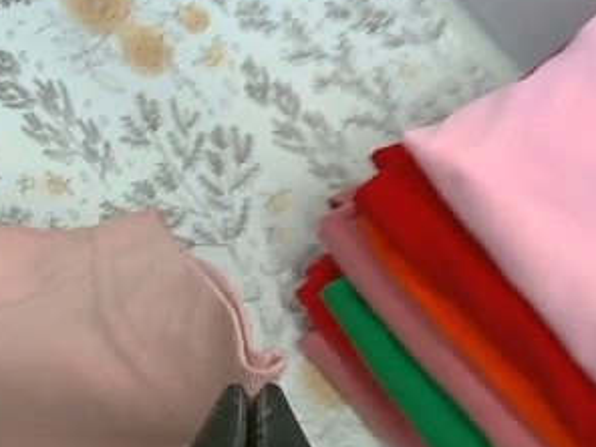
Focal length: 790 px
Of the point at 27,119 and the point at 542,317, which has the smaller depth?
the point at 542,317
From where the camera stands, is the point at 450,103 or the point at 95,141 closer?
the point at 95,141
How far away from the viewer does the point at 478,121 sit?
358 millimeters
